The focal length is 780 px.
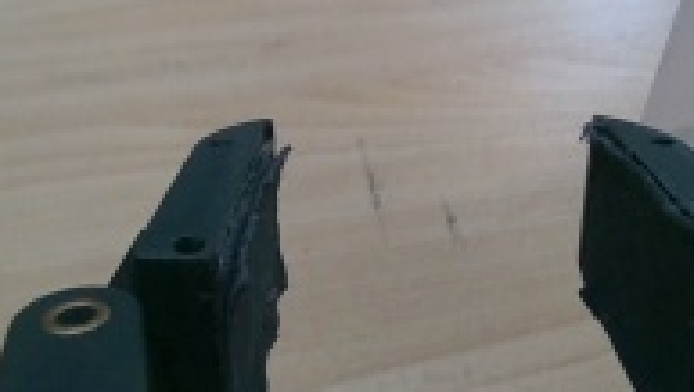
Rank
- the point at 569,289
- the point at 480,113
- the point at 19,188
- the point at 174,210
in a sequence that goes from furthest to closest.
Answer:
the point at 480,113 > the point at 19,188 > the point at 569,289 > the point at 174,210

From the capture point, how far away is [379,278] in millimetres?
227

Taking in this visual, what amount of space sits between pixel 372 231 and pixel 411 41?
0.089 m

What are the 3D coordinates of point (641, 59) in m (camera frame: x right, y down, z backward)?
(0.110, -0.051, -0.287)

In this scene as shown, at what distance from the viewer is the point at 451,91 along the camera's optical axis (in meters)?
0.275

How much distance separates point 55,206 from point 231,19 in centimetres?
10.2

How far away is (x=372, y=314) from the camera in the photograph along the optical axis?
0.219 meters

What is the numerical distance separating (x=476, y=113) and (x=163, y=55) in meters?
0.116

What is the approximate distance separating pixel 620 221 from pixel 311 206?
0.156 m

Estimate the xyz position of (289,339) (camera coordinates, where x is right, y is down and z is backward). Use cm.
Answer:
(-1.5, 3.8, -21.5)

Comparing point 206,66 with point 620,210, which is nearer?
point 620,210

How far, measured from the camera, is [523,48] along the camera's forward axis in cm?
29.0

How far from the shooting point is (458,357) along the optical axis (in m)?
0.212

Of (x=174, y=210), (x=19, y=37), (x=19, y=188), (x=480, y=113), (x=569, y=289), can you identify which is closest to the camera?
(x=174, y=210)

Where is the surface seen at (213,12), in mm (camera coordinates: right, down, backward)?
(-52, -72, -302)

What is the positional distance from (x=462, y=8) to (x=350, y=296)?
0.138 m

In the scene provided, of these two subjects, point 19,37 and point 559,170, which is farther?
point 19,37

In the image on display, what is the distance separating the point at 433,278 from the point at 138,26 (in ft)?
0.506

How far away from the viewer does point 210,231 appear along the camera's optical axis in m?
0.078

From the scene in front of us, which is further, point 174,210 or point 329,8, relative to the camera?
point 329,8

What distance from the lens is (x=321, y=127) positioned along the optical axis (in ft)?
0.866

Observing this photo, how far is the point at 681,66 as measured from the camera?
205mm

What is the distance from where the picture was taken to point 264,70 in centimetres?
28.2
